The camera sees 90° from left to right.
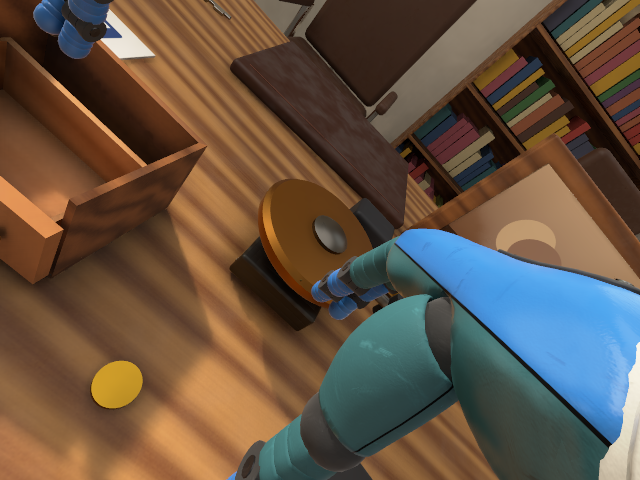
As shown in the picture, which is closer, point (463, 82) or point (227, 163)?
point (227, 163)

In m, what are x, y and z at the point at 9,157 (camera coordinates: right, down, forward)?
(-0.270, -0.072, 0.279)

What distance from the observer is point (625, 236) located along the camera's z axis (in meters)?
0.598

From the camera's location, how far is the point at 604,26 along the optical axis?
1.707 metres

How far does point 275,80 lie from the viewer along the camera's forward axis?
688 mm

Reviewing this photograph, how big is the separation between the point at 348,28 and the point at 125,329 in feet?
5.954

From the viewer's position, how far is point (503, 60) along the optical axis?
1916 millimetres

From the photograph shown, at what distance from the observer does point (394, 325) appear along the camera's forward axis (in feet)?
0.273

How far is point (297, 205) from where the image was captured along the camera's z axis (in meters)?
0.390

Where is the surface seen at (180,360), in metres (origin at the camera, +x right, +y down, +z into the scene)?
(-0.132, 0.114, 0.304)

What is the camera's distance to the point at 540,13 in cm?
190.6

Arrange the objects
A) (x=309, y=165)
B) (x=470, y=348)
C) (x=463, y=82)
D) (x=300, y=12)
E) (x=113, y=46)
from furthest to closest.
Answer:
(x=463, y=82) → (x=300, y=12) → (x=309, y=165) → (x=113, y=46) → (x=470, y=348)

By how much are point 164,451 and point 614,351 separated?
313 mm

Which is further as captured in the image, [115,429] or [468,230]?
[468,230]

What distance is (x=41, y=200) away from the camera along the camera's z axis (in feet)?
0.913

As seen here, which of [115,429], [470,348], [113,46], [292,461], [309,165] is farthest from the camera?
[309,165]

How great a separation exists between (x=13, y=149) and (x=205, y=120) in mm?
268

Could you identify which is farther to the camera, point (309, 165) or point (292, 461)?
point (309, 165)

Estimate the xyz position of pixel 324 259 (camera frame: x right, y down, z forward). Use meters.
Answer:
(0.005, 0.022, 0.370)

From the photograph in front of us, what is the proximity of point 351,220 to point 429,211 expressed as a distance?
2.043ft

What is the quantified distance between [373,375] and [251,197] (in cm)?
43.6

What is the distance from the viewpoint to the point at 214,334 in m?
0.340

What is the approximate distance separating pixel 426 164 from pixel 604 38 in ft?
3.672
